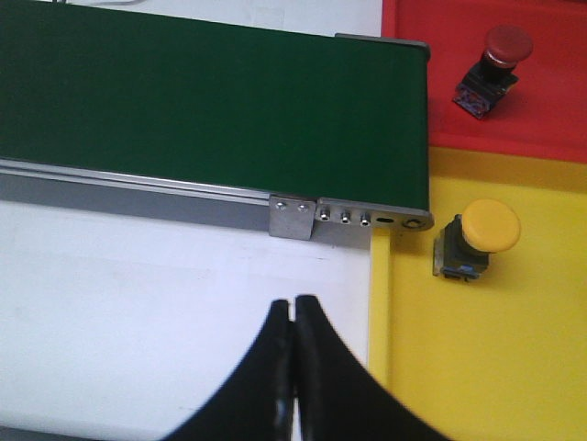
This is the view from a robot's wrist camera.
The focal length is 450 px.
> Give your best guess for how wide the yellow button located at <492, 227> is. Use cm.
Approximately 3.7 cm
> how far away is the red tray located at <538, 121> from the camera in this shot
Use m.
Approximately 0.428 m
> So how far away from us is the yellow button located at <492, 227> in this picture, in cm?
Approximately 29.6 cm
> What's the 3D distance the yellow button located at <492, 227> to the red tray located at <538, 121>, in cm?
Approximately 19.1 cm
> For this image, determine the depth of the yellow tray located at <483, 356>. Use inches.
Approximately 13.1 in
